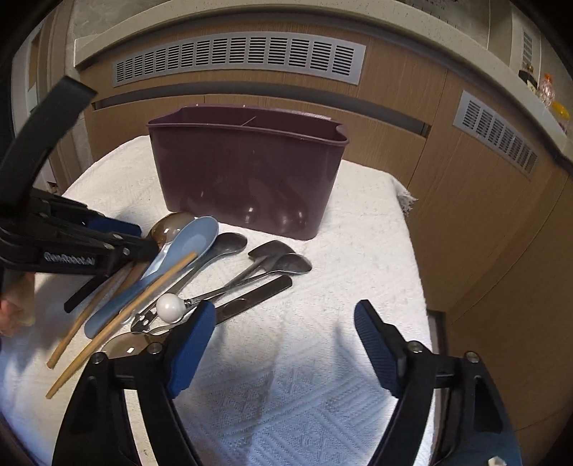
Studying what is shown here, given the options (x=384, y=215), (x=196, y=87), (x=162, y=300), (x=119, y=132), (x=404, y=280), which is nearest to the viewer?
(x=162, y=300)

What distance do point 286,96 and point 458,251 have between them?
0.561 meters

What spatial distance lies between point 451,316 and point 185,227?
2.872 ft

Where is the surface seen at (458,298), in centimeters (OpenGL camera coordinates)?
(60.8, -19.3, -57.7)

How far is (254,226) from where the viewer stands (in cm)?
22.1

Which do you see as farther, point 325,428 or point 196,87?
point 196,87

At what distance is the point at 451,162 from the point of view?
1.071 feet

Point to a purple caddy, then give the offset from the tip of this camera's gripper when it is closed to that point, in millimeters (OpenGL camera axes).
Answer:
(247, 169), offset (-32, 98, -45)

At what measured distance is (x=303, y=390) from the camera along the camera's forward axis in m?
0.122

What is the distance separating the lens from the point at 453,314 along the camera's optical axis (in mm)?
605

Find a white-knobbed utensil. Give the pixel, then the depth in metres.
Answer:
(170, 307), 0.137 metres

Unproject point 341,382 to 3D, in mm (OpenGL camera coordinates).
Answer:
(40, -97, -128)

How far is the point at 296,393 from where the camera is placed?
121mm

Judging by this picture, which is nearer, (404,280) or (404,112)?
(404,280)

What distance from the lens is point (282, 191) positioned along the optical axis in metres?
0.184

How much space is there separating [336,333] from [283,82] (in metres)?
0.391

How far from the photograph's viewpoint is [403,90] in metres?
0.272

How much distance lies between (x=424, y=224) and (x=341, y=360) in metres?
0.432

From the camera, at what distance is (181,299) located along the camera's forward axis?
0.145m
